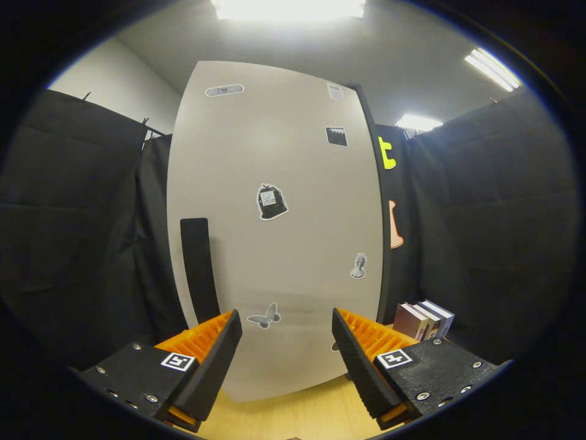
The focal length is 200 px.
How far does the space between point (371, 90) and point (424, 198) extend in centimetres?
202.2

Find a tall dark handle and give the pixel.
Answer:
(200,269)

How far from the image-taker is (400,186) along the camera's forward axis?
1.047 m

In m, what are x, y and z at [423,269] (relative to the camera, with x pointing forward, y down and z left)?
(0.954, 0.322, -0.762)

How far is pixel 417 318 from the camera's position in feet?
1.430

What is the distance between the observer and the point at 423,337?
407 millimetres

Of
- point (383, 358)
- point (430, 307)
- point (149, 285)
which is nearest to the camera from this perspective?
point (383, 358)

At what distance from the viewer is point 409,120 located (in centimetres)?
235.5

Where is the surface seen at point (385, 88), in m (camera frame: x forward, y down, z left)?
(1.823, -1.952, -1.196)

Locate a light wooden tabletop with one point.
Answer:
[296, 415]

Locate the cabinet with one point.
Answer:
(271, 256)

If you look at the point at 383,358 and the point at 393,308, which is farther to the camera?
the point at 393,308

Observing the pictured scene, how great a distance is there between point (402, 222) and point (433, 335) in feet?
2.507

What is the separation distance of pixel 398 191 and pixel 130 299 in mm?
1598

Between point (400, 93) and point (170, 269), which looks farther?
point (400, 93)

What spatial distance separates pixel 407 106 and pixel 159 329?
3.753 metres

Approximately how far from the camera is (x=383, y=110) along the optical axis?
232.2 centimetres

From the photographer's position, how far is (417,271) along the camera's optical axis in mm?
987

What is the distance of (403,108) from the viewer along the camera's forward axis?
85.36 inches

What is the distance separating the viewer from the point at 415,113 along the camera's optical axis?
2.219 metres
